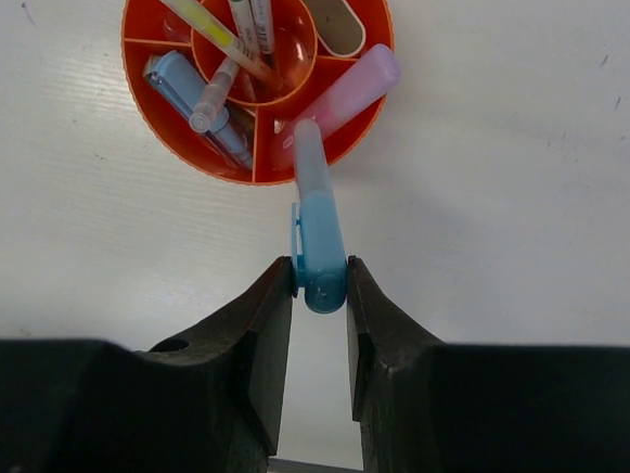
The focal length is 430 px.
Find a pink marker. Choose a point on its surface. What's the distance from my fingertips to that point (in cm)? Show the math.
Where the fingertips would meet: pixel (319, 267), depth ≈ 14.9 cm
Pink marker: pixel (343, 97), depth ≈ 23.3 cm
Forward = object depth − fingertip depth = 23.3 − 14.9 = 8.4 cm
Right of the fingertips ≈ 1.0 cm
Down from the fingertips ≈ -8.2 cm
Straight-line distance = √(forward² + right² + down²) = √(8.4² + 1.0² + (-8.2)²) = 11.8 cm
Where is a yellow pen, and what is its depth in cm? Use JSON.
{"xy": [196, 16], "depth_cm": 17.8}
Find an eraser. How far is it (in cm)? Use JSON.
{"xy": [332, 10], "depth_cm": 25.8}
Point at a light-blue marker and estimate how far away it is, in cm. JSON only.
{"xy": [315, 216], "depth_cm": 15.7}
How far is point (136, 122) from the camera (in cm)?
32.4
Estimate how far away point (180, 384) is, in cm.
4.7
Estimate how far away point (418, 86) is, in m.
0.333
